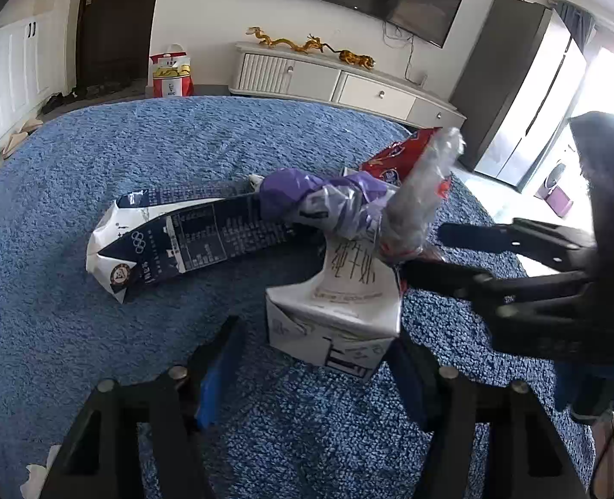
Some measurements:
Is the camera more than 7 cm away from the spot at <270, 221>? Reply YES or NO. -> YES
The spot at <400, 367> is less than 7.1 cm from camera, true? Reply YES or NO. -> NO
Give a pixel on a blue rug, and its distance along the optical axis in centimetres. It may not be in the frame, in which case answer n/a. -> <103, 155>, 18.5 cm
